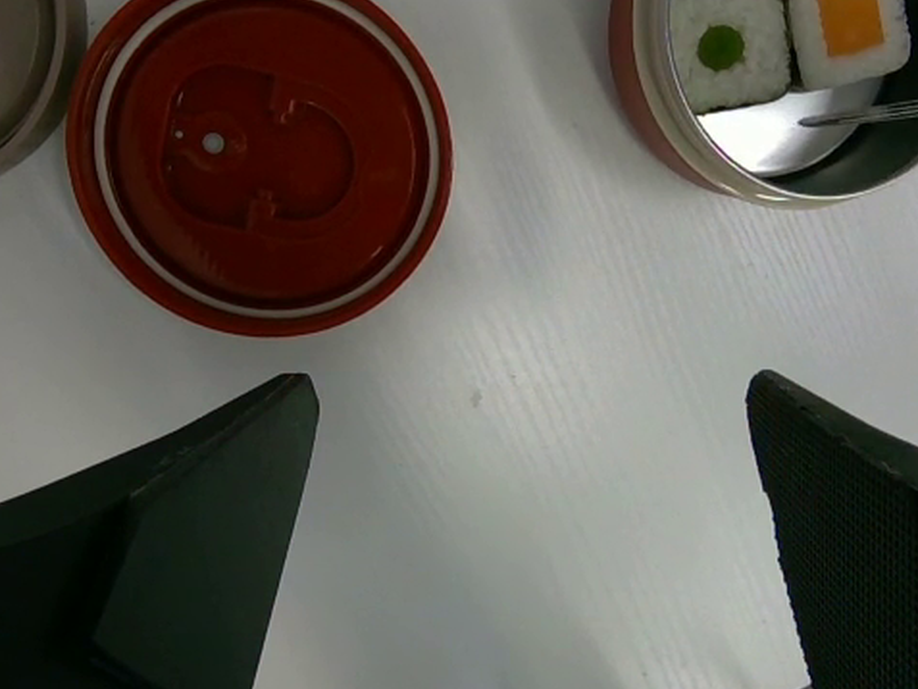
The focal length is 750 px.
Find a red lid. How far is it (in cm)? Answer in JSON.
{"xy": [260, 131], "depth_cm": 24.4}
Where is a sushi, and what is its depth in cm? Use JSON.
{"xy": [726, 20], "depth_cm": 23.2}
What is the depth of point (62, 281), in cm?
24.7
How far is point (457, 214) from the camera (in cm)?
26.6
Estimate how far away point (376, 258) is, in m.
0.256
